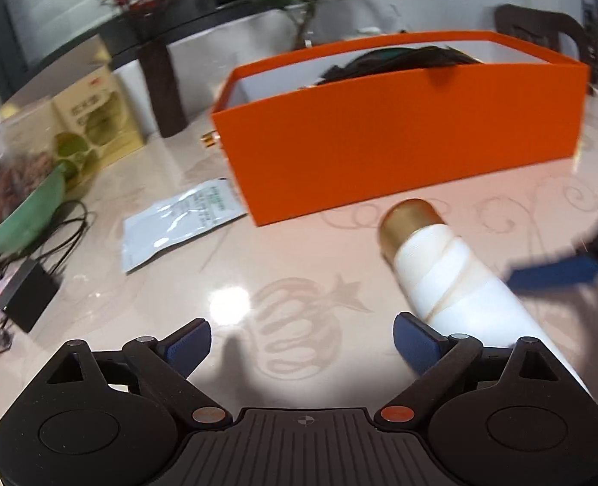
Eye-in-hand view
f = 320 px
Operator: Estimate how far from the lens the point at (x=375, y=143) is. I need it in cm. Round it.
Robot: 21 cm.
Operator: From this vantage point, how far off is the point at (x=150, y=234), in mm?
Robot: The camera is 266 mm from the point at (x=150, y=234).
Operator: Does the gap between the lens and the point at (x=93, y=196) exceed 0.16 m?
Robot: Yes.
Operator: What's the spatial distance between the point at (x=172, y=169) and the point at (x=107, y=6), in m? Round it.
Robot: Estimated: 0.49 m.
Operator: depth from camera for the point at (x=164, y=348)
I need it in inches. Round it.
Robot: The depth is 4 in.
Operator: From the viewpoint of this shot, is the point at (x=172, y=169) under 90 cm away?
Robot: Yes.
